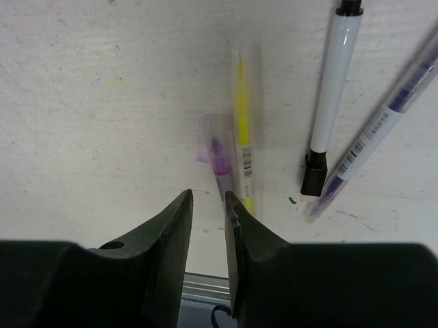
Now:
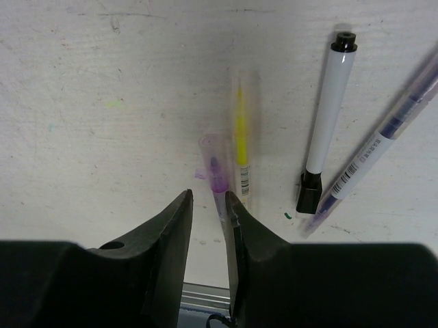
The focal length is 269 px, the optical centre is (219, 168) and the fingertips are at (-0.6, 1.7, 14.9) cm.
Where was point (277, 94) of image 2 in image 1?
[279, 68]
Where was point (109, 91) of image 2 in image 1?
[107, 70]
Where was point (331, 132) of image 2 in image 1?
[336, 107]
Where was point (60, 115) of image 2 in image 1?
[59, 97]
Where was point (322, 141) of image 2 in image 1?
[327, 117]
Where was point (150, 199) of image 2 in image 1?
[152, 185]
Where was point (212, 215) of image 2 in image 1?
[214, 200]
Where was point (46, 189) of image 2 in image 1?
[49, 177]
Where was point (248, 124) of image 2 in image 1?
[249, 100]
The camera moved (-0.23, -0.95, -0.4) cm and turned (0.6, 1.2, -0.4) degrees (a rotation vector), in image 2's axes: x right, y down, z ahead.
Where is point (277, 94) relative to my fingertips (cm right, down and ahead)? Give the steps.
Same point in image 1: (279, 68)
Lens distortion: small
Without the rotation = (279, 68) rotated by (-0.6, -1.2, 0.4) degrees = (274, 72)
Disparity in y = 72 - 94 = -22 px
Pixels from centre = 72 - 168 = -96 px
Depth = (focal length * move down - pixels from centre * move ahead) / disparity = (269 * (-0.95) - (-96) * (-0.4)) / (-22) = (-255.55 - 38.4) / (-22) = -293.95 / (-22) = 13.4 cm
Right of the camera = (x - centre x) * depth / focal length = (277 - 219) * 13.4 / 269 = 2.9 cm
Down from the camera = (y - centre y) * depth / focal length = (94 - 168) * 13.4 / 269 = -3.7 cm
From the fingertips = (right, down, depth) - fingertips = (2.9, -3.7, 13.4) - (-0.6, 1.7, 14.9) = (3.5, -5.4, -1.5) cm
Is that point where the fingertips would close? no
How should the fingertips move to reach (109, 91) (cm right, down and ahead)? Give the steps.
Same point in image 1: (107, 70)
Lens distortion: small
Without the rotation = (107, 70) rotated by (-0.6, -1.2, 0.4) degrees = (101, 72)
Disparity in y = 72 - 91 = -19 px
Pixels from centre = 72 - 168 = -96 px
Depth = (focal length * move down - pixels from centre * move ahead) / disparity = (269 * (-0.95) - (-96) * (-0.4)) / (-19) = (-255.55 - 38.4) / (-19) = -293.95 / (-19) = 15.5 cm
Right of the camera = (x - centre x) * depth / focal length = (109 - 219) * 15.5 / 269 = -6.3 cm
Down from the camera = (y - centre y) * depth / focal length = (91 - 168) * 15.5 / 269 = -4.4 cm
From the fingertips = (right, down, depth) - fingertips = (-6.3, -4.4, 15.5) - (-0.6, 1.7, 14.9) = (-5.7, -6.1, 0.6) cm
Is that point where the fingertips would close? no
